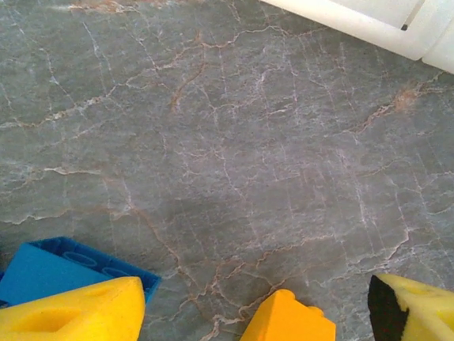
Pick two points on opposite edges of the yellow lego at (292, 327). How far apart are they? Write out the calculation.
True size ~ 3.9 cm
Edge pixels: (247, 327), (335, 327)
Size in the image = 335 - 247 = 88 px
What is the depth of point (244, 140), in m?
0.154
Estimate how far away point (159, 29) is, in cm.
15.5
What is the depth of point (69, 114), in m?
0.143
